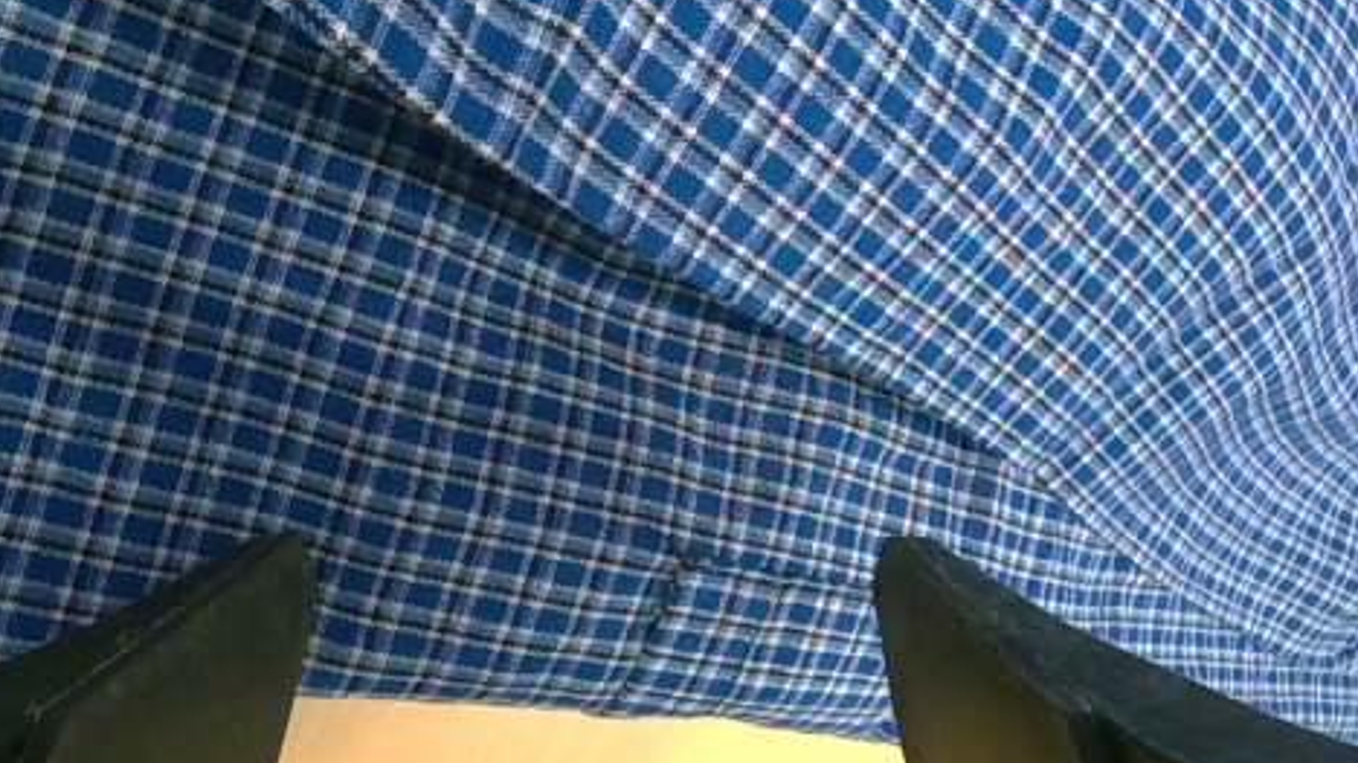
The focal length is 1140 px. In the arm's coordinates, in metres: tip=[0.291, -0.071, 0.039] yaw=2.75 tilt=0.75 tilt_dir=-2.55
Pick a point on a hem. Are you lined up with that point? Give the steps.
Hem: pixel (570, 697)
Where the gripper would land if lowered vertically: (562, 537)
Gap right in the image ≈ 0.001 m
Gap up in the image ≈ -0.027 m
Image right, in the arm's axes = (cos(yaw), sin(yaw)) = (cos(2.75), sin(2.75)) = (-0.924, 0.382)
Image up, in the arm's axes = (-sin(yaw), cos(yaw)) = (-0.382, -0.924)
Move = gap right · image right + gap up · image up = 0.001 · (-0.924, 0.382) + (-0.027) · (-0.382, -0.924) = (0.009, 0.025) m
Goal = tip + move = (0.291, -0.071) + (0.009, 0.025) = (0.300, -0.046) m
Length of the move = √(0.009² + 0.025²) = 0.027 m
Lined up (within 0.02 m)? 0.027 ≥ 0.02, so no
